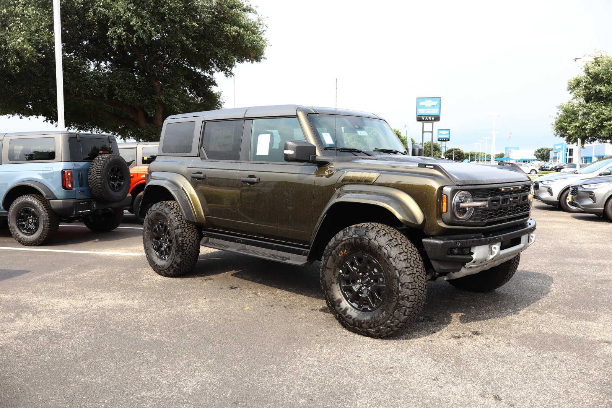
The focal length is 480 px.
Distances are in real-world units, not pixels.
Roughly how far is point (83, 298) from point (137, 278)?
902mm

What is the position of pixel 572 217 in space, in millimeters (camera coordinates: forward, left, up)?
(12562, -7043, -353)

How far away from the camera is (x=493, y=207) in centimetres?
407

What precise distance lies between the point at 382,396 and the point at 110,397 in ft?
5.64

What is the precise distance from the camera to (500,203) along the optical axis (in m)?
4.14

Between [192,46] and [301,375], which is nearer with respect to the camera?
[301,375]

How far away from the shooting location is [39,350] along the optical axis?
3.75 m

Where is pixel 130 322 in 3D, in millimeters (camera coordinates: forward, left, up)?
(4371, 1614, -1093)

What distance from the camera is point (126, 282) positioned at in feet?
19.2

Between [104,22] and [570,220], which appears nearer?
[570,220]

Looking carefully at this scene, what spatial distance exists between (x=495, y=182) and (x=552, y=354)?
1463mm

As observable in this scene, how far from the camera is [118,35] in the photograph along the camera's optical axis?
18031 millimetres

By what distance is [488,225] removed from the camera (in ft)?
13.4

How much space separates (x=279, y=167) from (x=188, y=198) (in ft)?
4.71

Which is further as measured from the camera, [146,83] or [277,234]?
[146,83]

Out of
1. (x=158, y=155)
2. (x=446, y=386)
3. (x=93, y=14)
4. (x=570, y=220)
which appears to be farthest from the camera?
(x=93, y=14)

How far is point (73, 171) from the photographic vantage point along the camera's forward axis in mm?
8219

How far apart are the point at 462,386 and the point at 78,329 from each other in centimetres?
323

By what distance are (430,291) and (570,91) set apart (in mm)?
32255

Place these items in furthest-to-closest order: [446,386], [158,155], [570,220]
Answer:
[570,220], [158,155], [446,386]

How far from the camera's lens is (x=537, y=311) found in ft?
15.5

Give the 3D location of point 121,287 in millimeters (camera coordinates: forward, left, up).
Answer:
(5594, 2174, -980)

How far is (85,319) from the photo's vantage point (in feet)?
14.7
